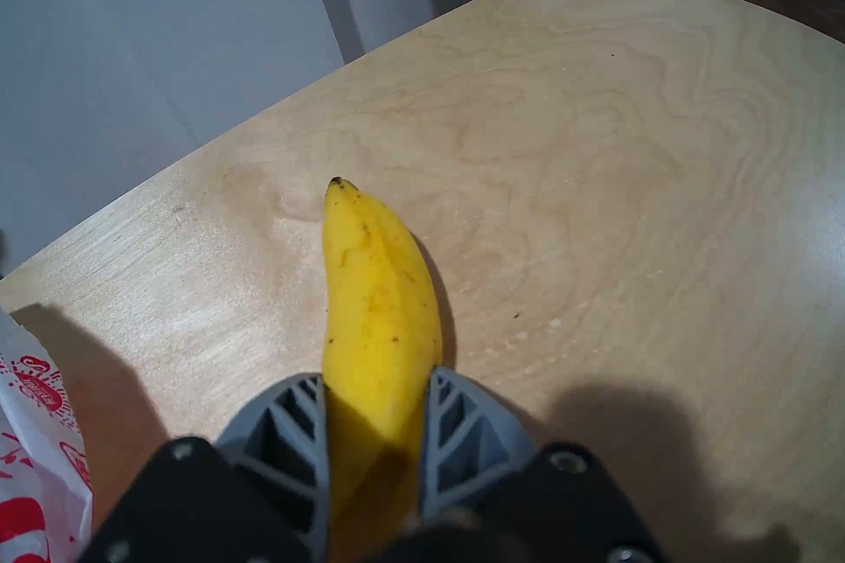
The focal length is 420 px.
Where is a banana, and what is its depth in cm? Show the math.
Pixel: (383, 343)
Opposite edges: (323, 355), (441, 355)
Apparent size = 441 − 323 = 118 px
True size ≈ 3.3 cm
Distance = focal length × true size / apparent size = 420 × 3.3 / 118 = 11.7 cm
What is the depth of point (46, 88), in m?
1.030
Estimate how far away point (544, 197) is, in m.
0.170
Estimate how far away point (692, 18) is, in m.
0.227
